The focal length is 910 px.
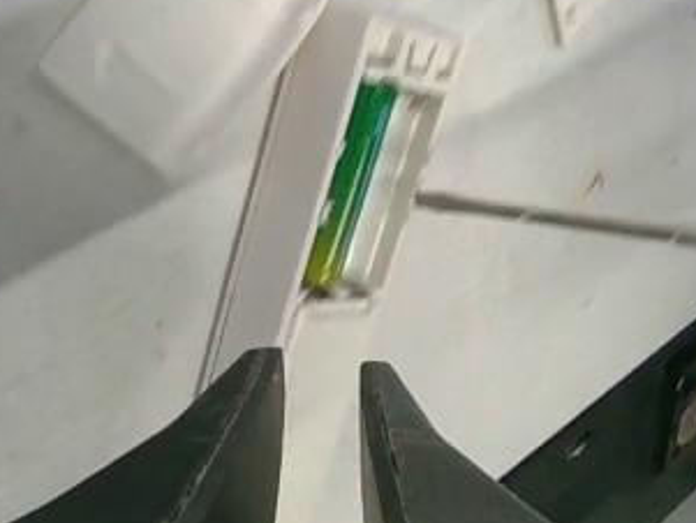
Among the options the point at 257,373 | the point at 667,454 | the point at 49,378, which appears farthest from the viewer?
the point at 667,454

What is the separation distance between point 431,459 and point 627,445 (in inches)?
12.76

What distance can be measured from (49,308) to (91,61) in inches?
1.89

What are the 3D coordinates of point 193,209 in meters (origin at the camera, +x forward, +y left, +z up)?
(0.186, 0.031, 0.011)

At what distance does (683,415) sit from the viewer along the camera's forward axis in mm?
403

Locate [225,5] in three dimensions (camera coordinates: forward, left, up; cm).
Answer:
(16.9, 2.3, 4.7)

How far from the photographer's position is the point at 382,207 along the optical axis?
20.2 cm

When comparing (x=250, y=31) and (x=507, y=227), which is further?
(x=507, y=227)

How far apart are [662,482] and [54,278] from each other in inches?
14.18

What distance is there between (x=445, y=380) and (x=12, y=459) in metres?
0.14

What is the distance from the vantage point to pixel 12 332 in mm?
169

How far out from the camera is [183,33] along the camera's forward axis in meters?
0.17

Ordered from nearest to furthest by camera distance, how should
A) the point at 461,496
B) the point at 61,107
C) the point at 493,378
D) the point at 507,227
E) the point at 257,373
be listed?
1. the point at 461,496
2. the point at 257,373
3. the point at 61,107
4. the point at 507,227
5. the point at 493,378

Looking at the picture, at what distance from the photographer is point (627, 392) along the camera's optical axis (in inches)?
14.65

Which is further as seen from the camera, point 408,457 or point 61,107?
point 61,107

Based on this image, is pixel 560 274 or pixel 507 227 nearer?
pixel 507 227

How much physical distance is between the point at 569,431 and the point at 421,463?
273 millimetres

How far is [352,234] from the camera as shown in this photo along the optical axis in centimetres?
19.5

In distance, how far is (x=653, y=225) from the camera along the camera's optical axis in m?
0.32

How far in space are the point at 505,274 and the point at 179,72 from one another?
13.6 centimetres

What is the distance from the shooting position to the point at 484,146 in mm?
241

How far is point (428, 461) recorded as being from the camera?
9.7 centimetres

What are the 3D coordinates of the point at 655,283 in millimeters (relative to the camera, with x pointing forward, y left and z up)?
(347, -118, -8)
